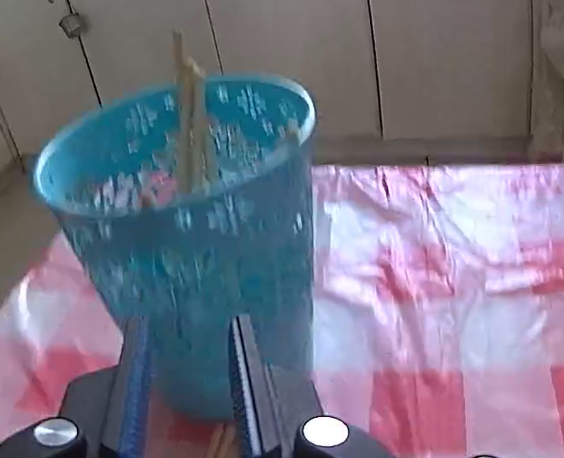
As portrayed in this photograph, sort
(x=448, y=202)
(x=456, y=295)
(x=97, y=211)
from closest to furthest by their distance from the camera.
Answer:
1. (x=97, y=211)
2. (x=456, y=295)
3. (x=448, y=202)

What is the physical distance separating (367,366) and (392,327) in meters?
0.034

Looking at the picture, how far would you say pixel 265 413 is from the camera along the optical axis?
0.286 ft

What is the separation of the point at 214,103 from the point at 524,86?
105.9cm

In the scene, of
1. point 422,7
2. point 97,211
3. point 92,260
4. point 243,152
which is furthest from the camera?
point 422,7

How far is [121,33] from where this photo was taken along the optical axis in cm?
122.2

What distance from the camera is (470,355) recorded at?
0.302m

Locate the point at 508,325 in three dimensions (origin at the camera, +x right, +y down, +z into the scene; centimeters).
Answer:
(14.8, 6.3, 31.4)

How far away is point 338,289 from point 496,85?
0.970m

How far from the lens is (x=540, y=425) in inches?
9.91

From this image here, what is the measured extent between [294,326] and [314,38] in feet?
3.325

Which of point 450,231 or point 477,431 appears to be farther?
point 450,231

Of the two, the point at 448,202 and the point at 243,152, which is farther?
the point at 448,202

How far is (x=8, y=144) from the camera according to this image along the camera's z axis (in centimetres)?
148.8

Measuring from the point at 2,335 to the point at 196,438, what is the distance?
0.606 feet

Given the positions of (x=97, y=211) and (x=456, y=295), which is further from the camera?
(x=456, y=295)

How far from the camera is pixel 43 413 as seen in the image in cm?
29.9

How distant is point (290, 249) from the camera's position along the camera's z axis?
235 millimetres

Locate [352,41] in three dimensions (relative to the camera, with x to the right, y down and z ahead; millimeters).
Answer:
(171, -422, 1138)

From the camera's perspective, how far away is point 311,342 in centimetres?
30.6

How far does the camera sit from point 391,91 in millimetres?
1197

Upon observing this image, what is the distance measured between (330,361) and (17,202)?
139.2 centimetres

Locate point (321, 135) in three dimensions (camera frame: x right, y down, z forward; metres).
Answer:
(0.103, -0.234, 1.314)
